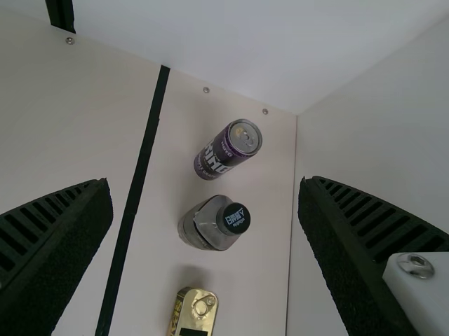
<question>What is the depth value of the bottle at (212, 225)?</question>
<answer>About 13.8 in.</answer>
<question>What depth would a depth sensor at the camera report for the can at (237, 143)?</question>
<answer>About 15.0 in.</answer>
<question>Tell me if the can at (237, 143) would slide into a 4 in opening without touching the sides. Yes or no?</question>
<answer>Yes.</answer>
